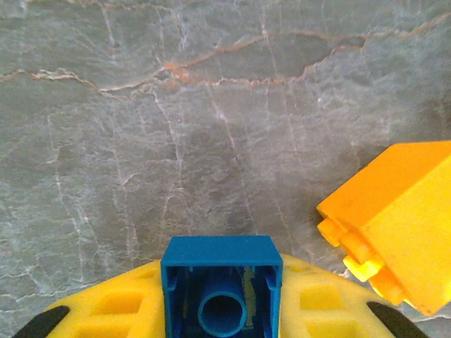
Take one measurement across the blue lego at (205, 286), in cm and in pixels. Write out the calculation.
True size ≈ 3.0 cm
Edges: (163, 286), (280, 286)
Apparent size = 280 − 163 = 117 px
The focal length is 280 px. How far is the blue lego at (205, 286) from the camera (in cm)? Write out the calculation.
Distance = focal length × true size ÷ apparent size = 280 × 3.0 ÷ 117 = 7.2 cm
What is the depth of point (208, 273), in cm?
8.4
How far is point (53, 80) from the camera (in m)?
0.097
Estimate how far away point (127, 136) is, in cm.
9.9
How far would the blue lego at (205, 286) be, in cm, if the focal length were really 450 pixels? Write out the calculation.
Distance = focal length × true size ÷ apparent size = 450 × 3.0 ÷ 117 = 11.5 cm
